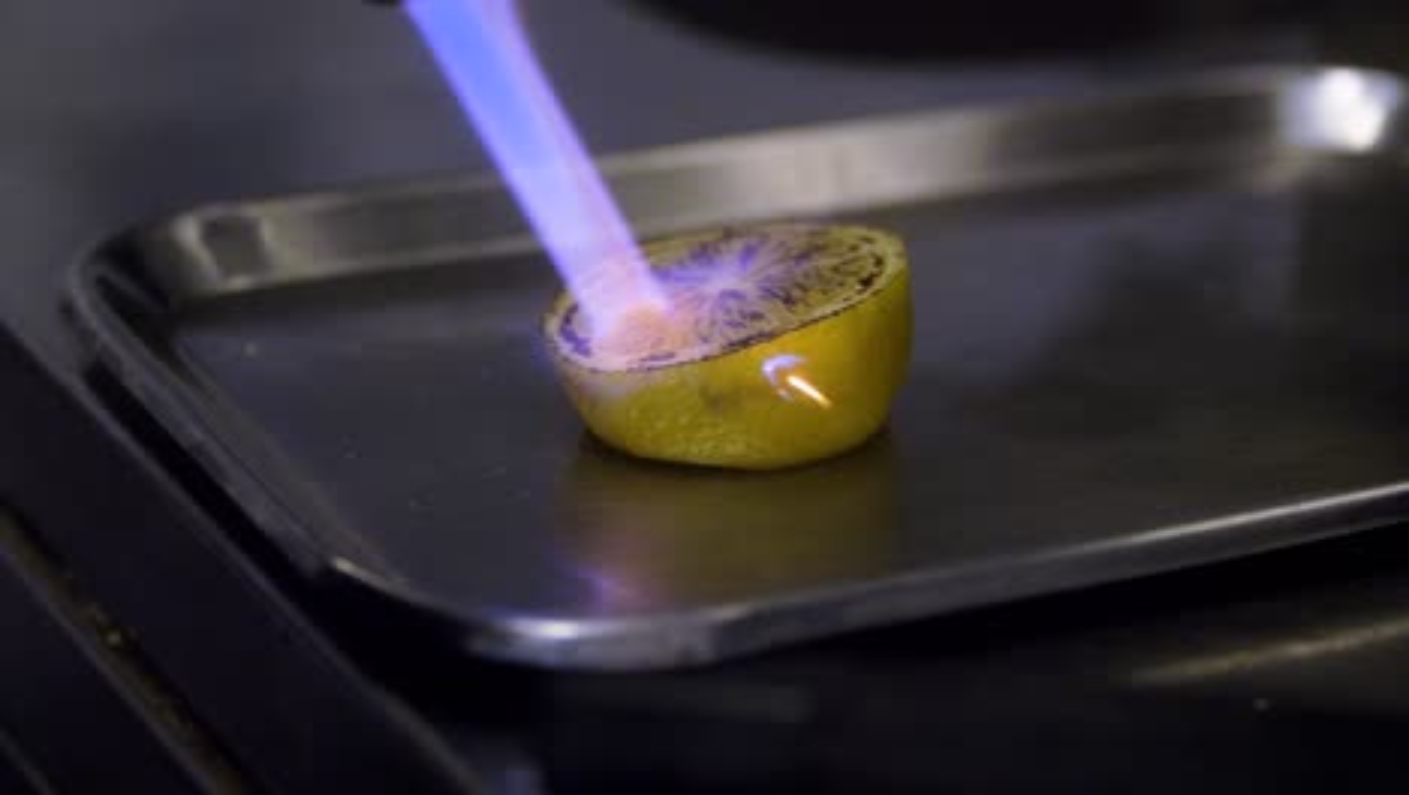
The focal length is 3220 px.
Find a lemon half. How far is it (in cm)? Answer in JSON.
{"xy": [748, 347], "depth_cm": 54.1}
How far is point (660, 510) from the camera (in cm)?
53.2
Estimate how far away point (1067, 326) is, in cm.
62.3
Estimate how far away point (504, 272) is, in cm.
67.6
